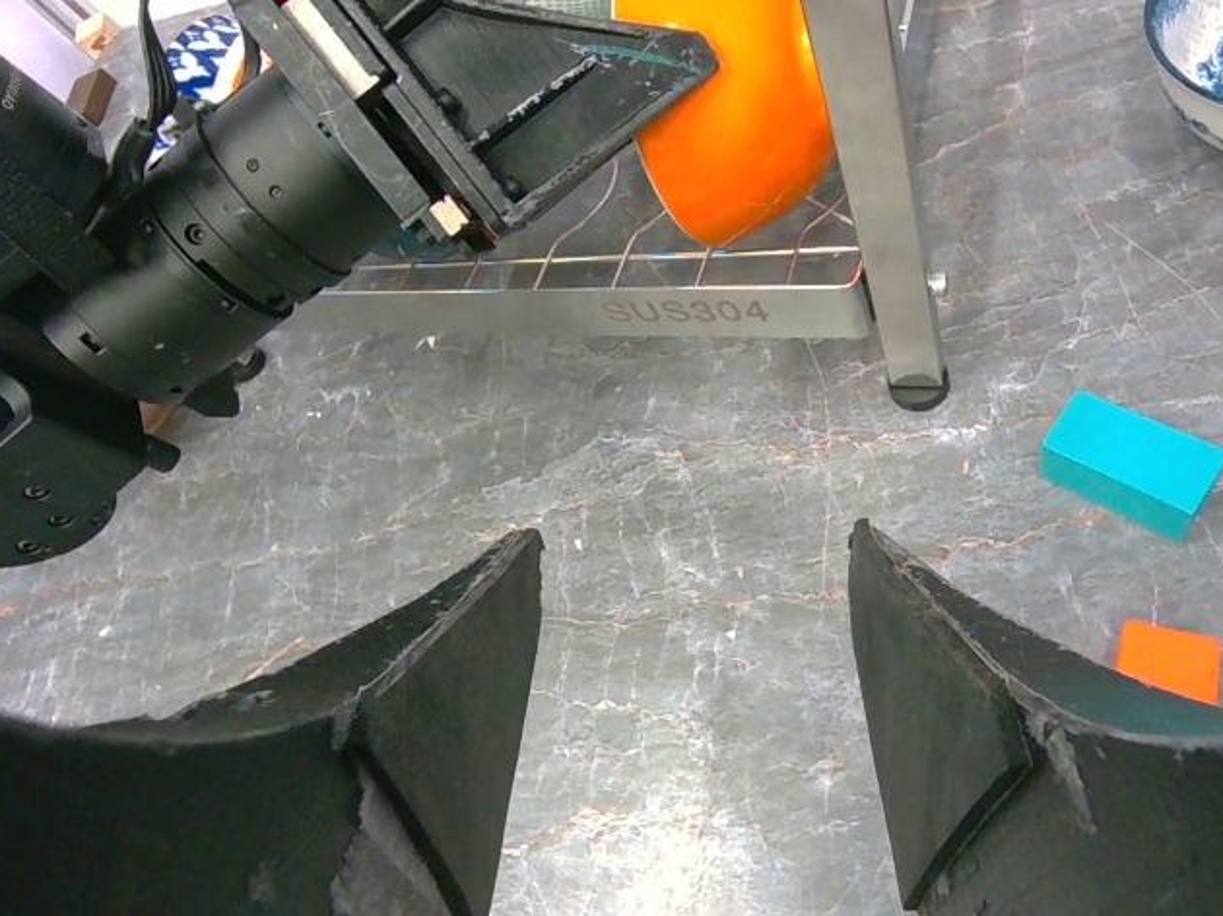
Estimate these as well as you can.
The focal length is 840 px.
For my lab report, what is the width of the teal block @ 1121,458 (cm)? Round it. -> roughly 3 cm
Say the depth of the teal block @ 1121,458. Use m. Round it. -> roughly 0.27 m
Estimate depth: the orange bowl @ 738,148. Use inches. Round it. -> roughly 11 in
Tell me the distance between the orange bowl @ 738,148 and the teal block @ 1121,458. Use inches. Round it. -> roughly 6 in
